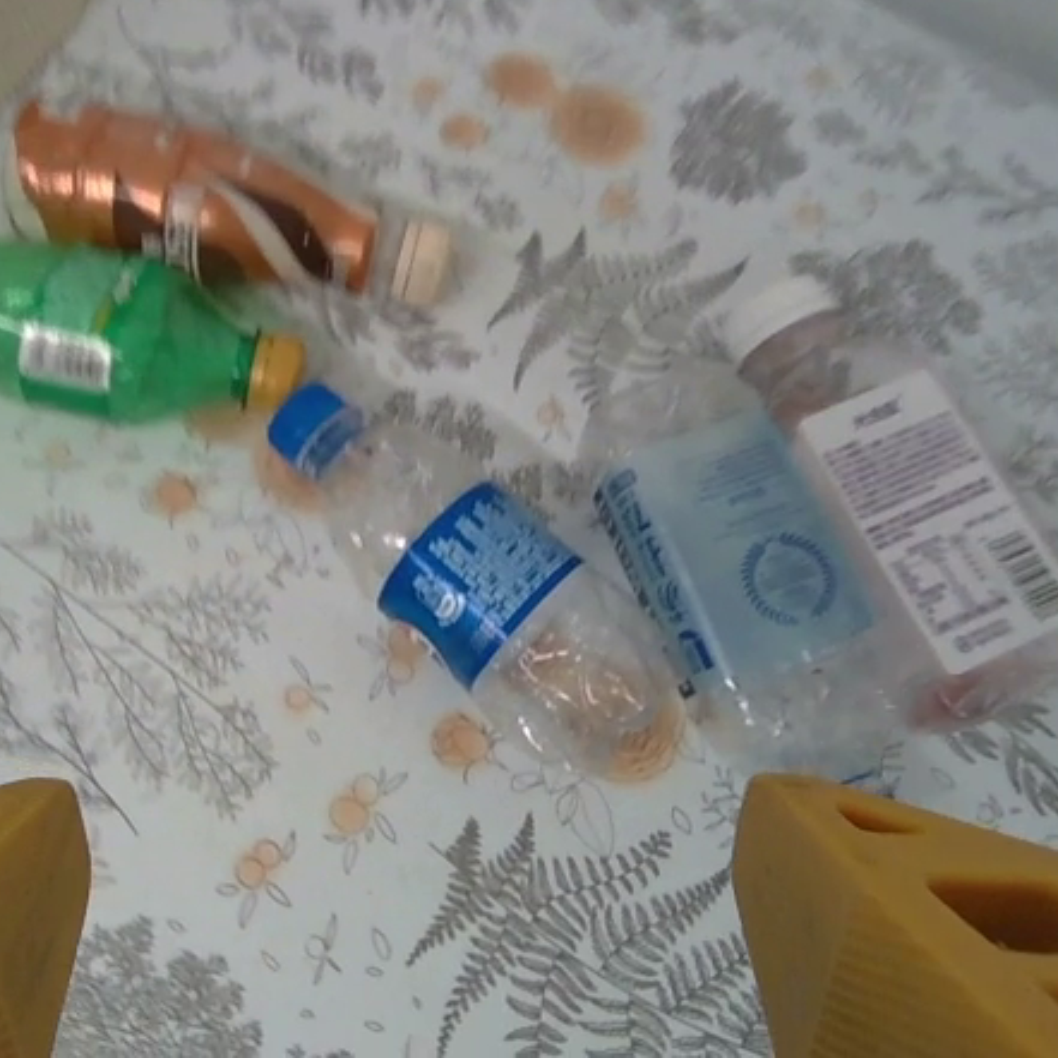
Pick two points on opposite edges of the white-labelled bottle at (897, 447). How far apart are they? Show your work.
Real size ≈ 15.2 cm
Edge pixels: (813, 278), (1022, 697)
Size in pixels = √((1022 - 813)² + (697 - 278)²) = 468 px
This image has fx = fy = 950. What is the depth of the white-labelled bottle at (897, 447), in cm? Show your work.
Depth = focal length · real size / size in pixels = 950 · 15.2 / 468 = 30.9 cm
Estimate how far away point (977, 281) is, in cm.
37.8
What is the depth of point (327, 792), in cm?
31.9
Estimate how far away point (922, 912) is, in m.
0.065
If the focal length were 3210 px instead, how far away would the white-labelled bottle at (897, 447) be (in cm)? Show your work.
Depth = focal length · real size / size in pixels = 3210 · 15.2 / 468 = 104.3 cm
